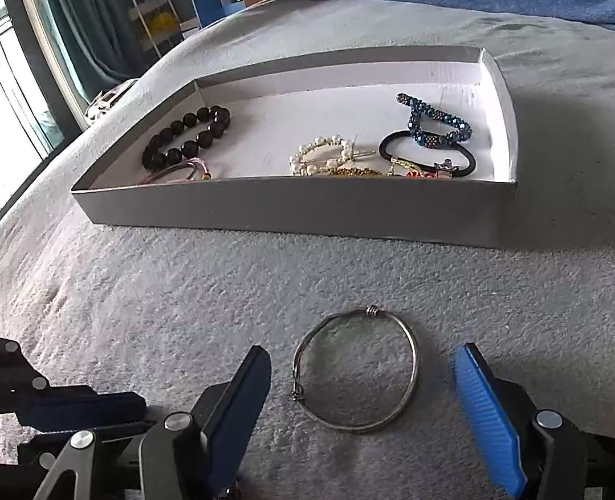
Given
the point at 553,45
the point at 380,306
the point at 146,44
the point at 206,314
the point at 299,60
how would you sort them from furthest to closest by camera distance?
the point at 146,44
the point at 553,45
the point at 299,60
the point at 206,314
the point at 380,306

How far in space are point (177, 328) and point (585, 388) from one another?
6.93 inches

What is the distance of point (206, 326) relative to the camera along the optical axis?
0.155 meters

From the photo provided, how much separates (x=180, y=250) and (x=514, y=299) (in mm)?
176

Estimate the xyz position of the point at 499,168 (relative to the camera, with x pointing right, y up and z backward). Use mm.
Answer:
(98, 44, -160)

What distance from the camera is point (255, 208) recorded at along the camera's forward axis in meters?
0.170

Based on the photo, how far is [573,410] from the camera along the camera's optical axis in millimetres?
85

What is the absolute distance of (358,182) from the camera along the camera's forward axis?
137mm

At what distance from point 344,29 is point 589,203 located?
0.482 m

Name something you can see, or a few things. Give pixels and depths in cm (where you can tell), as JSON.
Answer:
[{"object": "grey tray", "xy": [306, 210], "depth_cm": 16.1}, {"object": "silver bangle", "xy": [356, 370]}, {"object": "grey blanket", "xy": [592, 348], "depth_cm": 9.7}]

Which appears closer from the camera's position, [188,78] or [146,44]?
[188,78]

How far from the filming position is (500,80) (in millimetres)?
182

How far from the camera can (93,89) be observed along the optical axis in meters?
1.517

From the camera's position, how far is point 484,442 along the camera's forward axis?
0.242ft

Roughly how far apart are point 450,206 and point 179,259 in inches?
5.74

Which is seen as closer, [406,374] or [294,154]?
[406,374]

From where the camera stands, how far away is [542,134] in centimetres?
19.4

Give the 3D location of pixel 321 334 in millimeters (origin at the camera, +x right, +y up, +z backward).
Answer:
(5, -33, -137)
